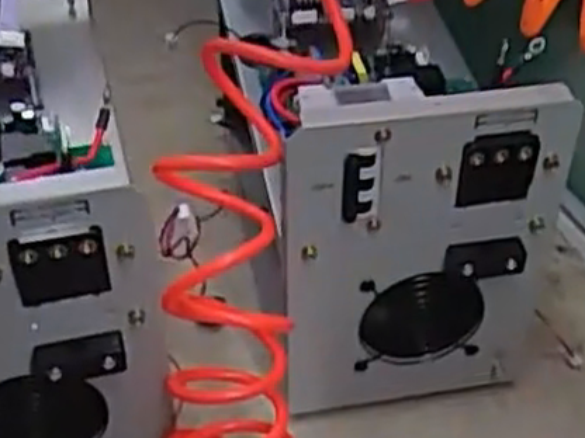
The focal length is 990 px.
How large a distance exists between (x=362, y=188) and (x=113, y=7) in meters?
0.661

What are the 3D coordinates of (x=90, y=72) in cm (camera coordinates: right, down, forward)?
(-17.5, -12.8, 87.5)

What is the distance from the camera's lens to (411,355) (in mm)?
697

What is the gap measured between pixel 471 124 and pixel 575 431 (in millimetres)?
287

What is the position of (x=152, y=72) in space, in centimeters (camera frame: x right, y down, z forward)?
(-14.2, -15.0, 102.1)

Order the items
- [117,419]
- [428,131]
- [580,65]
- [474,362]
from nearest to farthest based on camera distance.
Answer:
[428,131] → [117,419] → [474,362] → [580,65]

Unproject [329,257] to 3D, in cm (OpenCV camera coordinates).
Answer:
(2.4, 2.4, 62.0)

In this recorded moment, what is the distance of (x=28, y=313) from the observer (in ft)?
1.807

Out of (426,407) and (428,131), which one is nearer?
(428,131)

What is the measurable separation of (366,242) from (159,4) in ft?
2.085

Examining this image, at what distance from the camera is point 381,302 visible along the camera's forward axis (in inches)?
25.91

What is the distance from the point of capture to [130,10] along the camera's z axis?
3.776 feet

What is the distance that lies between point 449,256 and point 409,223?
0.147 feet

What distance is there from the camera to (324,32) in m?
0.784

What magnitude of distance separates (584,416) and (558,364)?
5.3 cm

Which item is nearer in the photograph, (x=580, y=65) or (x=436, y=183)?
(x=436, y=183)

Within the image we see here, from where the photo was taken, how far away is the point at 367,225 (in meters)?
0.604

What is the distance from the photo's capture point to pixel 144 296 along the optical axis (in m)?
0.562

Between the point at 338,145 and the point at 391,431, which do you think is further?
the point at 391,431

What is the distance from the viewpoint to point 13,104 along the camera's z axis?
678mm

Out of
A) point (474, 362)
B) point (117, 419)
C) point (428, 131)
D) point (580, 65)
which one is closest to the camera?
point (428, 131)

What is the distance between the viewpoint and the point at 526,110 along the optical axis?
0.568 meters

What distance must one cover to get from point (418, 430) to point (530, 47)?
29.1cm
